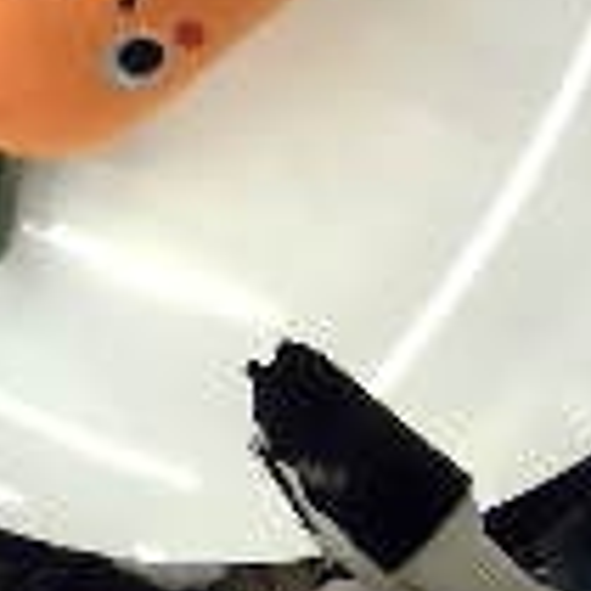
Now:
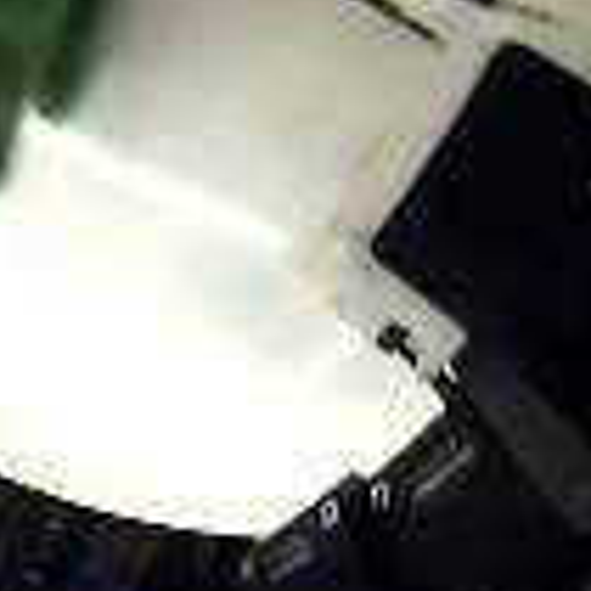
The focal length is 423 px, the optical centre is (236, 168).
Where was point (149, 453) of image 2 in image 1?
[9, 439]
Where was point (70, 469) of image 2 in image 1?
out of view
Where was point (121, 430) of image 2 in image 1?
out of view
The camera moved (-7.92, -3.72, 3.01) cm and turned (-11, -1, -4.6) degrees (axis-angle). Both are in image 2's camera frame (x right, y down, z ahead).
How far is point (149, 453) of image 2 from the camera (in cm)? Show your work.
In image 1: (9, 439)
Lens distortion: too large to triangulate
Depth: about 16.4 cm
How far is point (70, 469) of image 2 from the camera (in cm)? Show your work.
In image 1: out of view, so can't triangulate
Depth: about 18.6 cm
